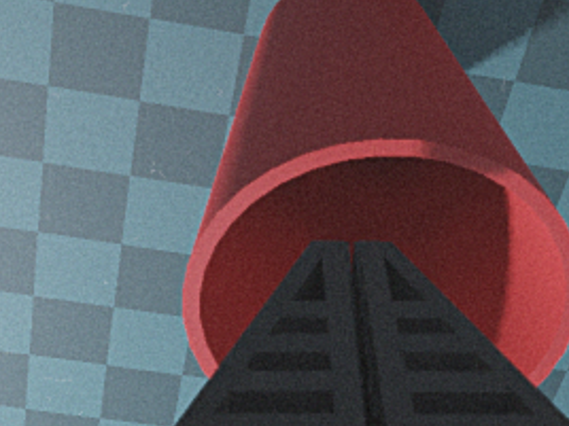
> By how much does the camera's distance to the surface at (64, 361) exceed its distance to the surface at (294, 104)? [cm] Leave out the unit.
15.5
> By how much does the camera's distance to the surface at (83, 193) exceed its distance to the cup near (372, 100)? [cm] Leave out the unit.
12.3
> Range to the surface at (548, 206)? [cm] Leave out the unit.
14.9
> Along the viewing direction, how far away is the surface at (196, 304)? [cm] Leave out the unit.
16.1
